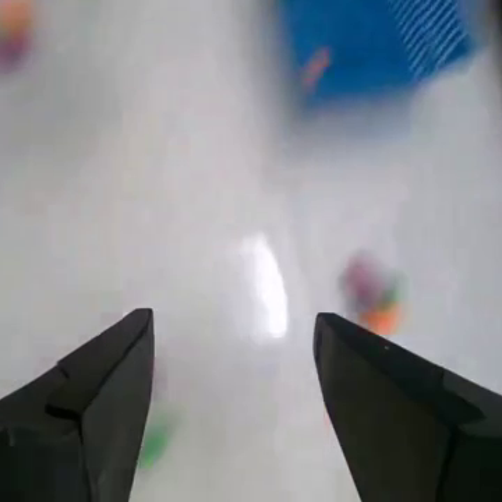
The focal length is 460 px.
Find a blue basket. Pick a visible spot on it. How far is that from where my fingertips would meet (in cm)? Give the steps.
Where the fingertips would meet: at (234, 330), depth ≈ 10.9 cm
Blue basket: at (371, 43), depth ≈ 31.4 cm
Forward = object depth - fingertip depth = 31.4 - 10.9 = 20.5 cm
Right of the fingertips ≈ 11.5 cm
Down from the fingertips ≈ -16.4 cm
Total distance = √(forward² + right² + down²) = √(20.5² + 11.5² + (-16.4)²) = 28.7 cm
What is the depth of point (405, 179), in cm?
35.6
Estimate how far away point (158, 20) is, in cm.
36.8
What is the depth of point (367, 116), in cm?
34.8
